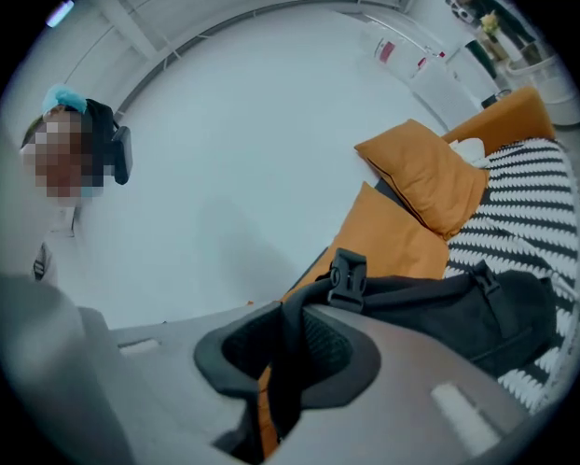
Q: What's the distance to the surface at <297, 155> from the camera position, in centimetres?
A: Approx. 57.6 cm.
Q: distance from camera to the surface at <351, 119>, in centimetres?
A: Approx. 56.6 cm.
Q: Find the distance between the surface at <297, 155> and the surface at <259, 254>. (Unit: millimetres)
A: Approx. 462 mm.
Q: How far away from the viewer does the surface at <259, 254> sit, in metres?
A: Approx. 0.587 m.
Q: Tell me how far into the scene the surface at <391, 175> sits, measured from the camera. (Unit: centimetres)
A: Approx. 46.1 cm.
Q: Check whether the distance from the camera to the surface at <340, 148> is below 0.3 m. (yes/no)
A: No.
